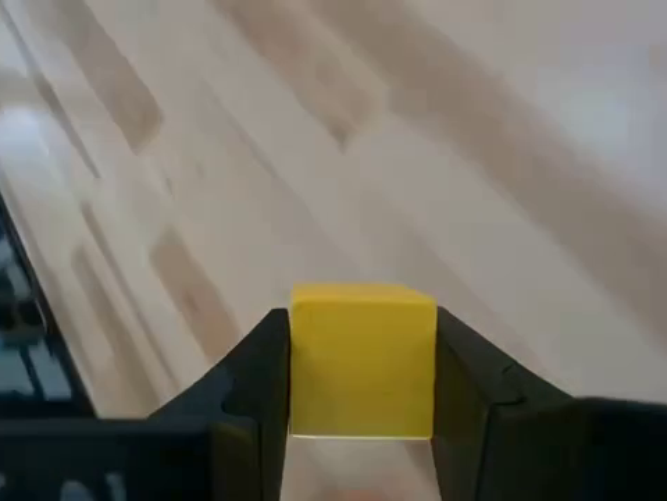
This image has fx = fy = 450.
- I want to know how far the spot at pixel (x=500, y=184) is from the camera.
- 239 millimetres
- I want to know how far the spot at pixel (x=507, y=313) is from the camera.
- 234 millimetres
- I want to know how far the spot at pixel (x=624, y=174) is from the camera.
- 215 millimetres
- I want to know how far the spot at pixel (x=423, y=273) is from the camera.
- 255 millimetres
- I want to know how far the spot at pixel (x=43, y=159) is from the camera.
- 442 millimetres
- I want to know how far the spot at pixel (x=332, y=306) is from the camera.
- 90 millimetres
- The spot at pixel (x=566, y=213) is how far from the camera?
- 224 millimetres
